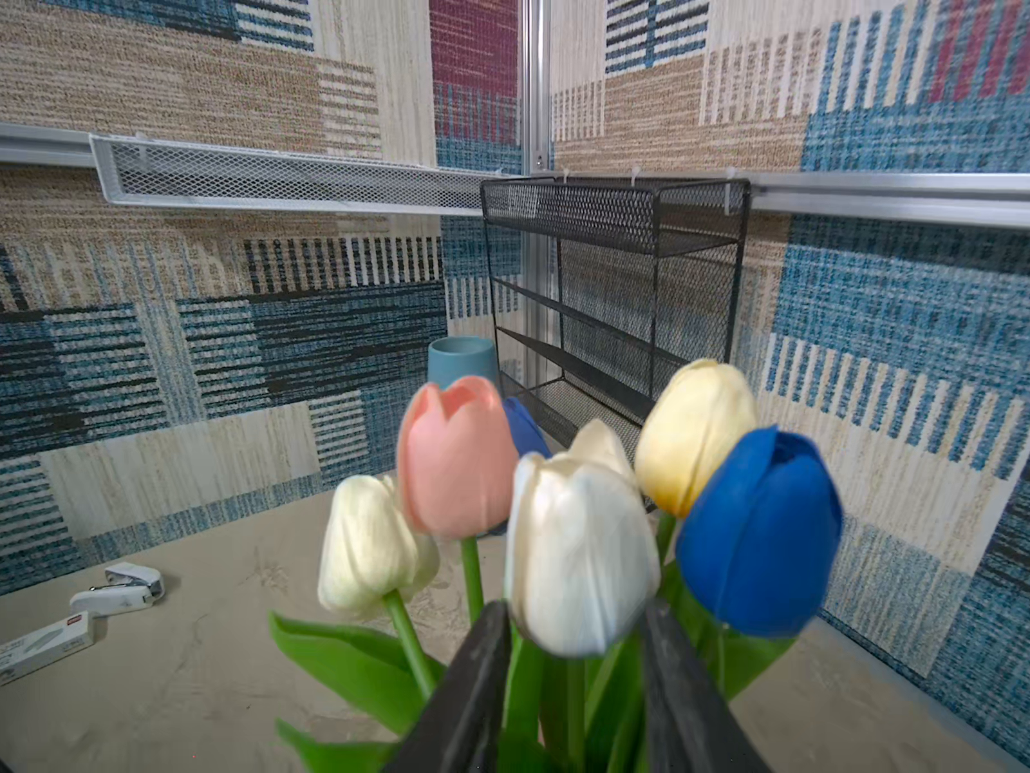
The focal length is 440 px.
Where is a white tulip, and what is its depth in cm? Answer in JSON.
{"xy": [379, 559], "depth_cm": 12.7}
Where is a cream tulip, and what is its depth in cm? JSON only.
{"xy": [701, 417], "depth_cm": 11.5}
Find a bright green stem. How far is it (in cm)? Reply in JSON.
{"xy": [418, 661], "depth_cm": 12.4}
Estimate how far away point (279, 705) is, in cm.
35.1
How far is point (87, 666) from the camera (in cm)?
37.3
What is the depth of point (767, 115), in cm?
41.6
